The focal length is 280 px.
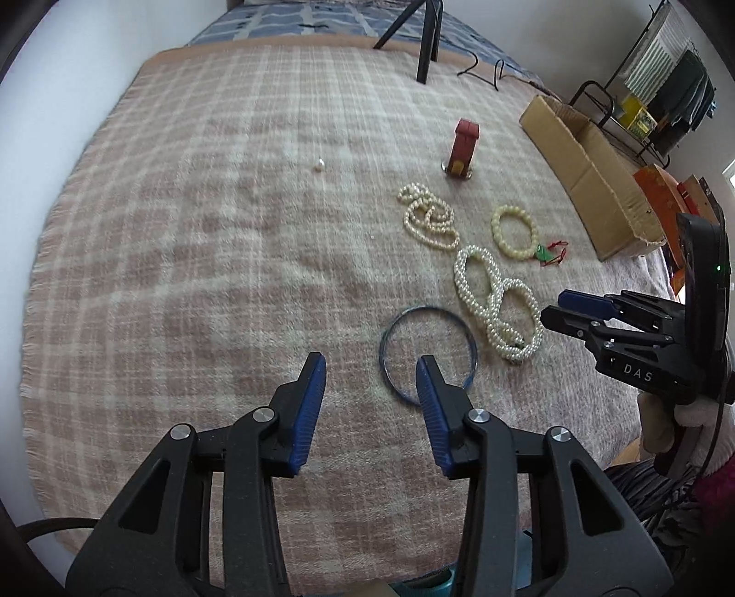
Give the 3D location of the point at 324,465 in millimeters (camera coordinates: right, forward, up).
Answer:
(-25, 142, -103)

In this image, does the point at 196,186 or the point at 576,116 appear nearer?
the point at 196,186

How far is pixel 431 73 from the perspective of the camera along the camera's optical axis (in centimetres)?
36.1

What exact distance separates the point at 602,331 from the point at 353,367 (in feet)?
0.544

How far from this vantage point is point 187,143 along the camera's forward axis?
209mm

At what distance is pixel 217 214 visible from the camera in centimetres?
18.8

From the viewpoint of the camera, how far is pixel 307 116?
0.250 m

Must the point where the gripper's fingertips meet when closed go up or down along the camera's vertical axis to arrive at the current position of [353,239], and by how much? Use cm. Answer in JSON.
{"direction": "up", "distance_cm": 7.1}

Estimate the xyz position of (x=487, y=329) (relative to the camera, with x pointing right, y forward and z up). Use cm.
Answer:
(8.8, 19.5, -3.0)

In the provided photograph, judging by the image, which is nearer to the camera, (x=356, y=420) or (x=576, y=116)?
(x=356, y=420)

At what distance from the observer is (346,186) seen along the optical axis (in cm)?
21.9

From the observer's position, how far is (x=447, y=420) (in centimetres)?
7.3

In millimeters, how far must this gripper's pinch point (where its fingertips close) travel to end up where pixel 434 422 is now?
55

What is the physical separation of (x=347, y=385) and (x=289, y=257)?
93 millimetres

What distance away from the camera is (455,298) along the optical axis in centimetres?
20.1

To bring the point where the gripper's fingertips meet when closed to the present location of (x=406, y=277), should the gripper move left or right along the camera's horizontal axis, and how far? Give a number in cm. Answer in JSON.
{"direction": "right", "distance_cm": 2.8}

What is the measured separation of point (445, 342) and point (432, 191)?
133 mm

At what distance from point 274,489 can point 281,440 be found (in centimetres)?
10.2

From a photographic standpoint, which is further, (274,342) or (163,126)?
(163,126)

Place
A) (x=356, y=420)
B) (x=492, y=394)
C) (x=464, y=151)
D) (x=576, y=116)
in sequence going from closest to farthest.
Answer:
(x=356, y=420) < (x=492, y=394) < (x=464, y=151) < (x=576, y=116)

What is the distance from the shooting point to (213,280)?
17.0cm

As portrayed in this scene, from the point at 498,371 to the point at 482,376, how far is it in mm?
16

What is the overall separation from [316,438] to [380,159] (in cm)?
22.9

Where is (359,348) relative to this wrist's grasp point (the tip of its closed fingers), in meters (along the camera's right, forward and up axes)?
(-0.005, 0.044, -0.002)

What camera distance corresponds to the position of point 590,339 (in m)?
0.145

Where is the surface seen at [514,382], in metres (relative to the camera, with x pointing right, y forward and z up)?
(0.110, 0.185, -0.070)

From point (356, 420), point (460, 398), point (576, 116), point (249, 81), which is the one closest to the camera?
point (460, 398)
